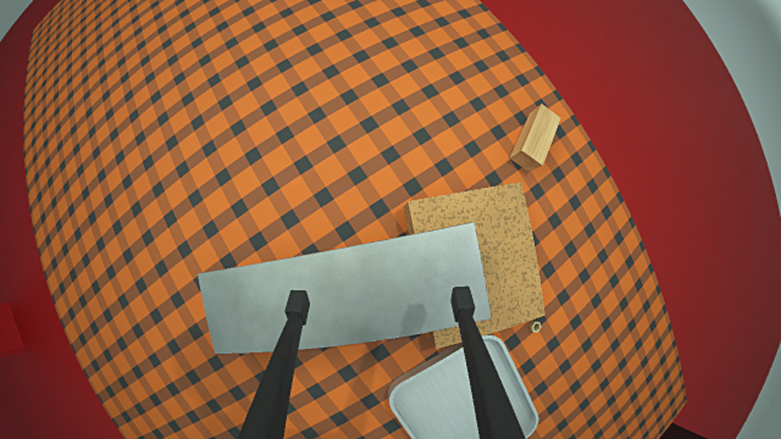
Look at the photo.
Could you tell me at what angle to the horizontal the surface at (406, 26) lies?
0°.

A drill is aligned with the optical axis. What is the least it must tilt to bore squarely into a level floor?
8°.

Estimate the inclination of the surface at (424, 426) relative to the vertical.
90°.

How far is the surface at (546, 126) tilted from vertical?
90°.

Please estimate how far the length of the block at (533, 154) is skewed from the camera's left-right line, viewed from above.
60°.

